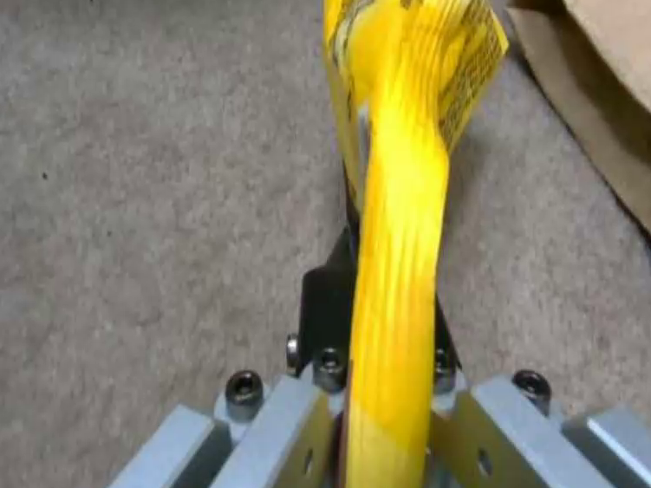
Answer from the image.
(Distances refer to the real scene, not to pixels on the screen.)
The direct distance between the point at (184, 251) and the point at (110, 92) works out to 7.5 cm.
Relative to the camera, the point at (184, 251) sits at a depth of 15.1 cm.
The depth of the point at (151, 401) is 12.6 cm.
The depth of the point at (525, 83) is 22.5 cm.
